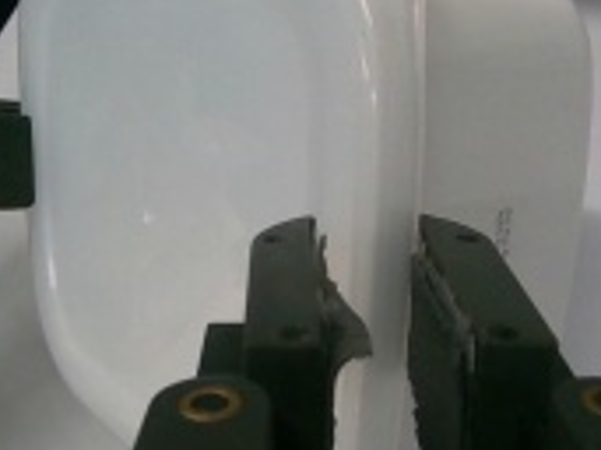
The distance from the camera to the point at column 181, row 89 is 0.162 m.
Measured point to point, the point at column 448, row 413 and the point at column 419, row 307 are 0.019 m apart.
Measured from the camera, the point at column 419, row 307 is 0.097 m away.
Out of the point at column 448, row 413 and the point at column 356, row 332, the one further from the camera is the point at column 356, row 332.
